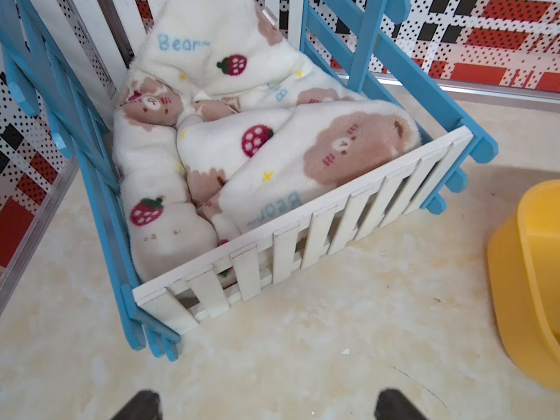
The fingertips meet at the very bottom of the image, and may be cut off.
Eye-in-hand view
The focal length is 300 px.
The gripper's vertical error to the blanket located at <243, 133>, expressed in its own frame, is 1.6 inches up.
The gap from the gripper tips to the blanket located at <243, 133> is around 9.1 inches.
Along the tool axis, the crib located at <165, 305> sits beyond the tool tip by 4.0 inches.
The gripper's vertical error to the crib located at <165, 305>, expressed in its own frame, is 1.8 inches down.
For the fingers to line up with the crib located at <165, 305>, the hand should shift 2.6 inches to the left.
